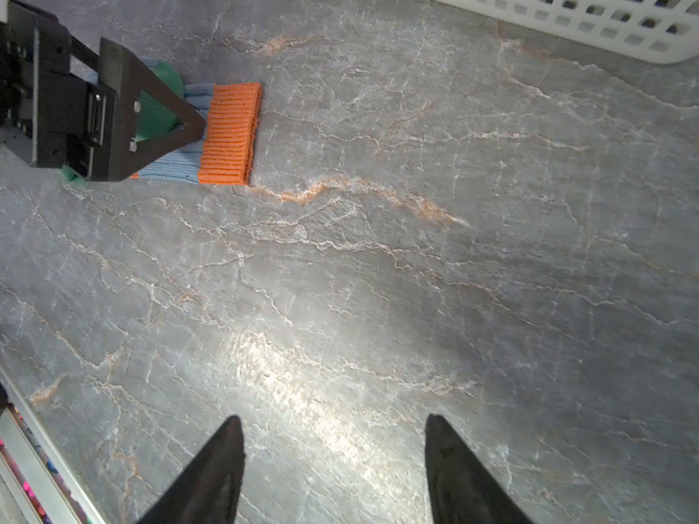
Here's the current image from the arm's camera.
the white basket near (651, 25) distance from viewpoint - 5.3 inches
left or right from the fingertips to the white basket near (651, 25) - right
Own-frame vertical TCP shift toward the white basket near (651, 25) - up
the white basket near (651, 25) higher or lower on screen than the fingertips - higher
